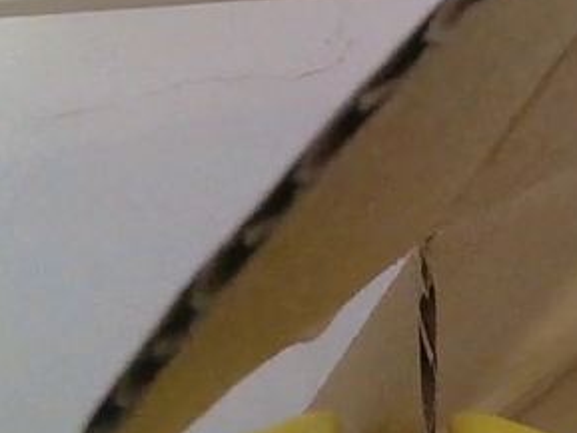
The distance between the camera and the surface at x=158, y=96 comes out to thirty-nine centimetres.
Looking through the camera, the surface at x=68, y=416 is about twenty-eight centimetres away.
The real-world distance between the surface at x=292, y=428 and the surface at x=280, y=88 is approximately thirty-five centimetres.
The surface at x=208, y=36 sits forty-three centimetres from the camera.
Relative to the camera, the surface at x=280, y=88 sits at a depth of forty-two centimetres.
Measured from the camera, the surface at x=76, y=16 is forty-one centimetres away.
Of the surface at x=94, y=218 and the surface at x=292, y=428, the one farther from the camera is the surface at x=94, y=218.
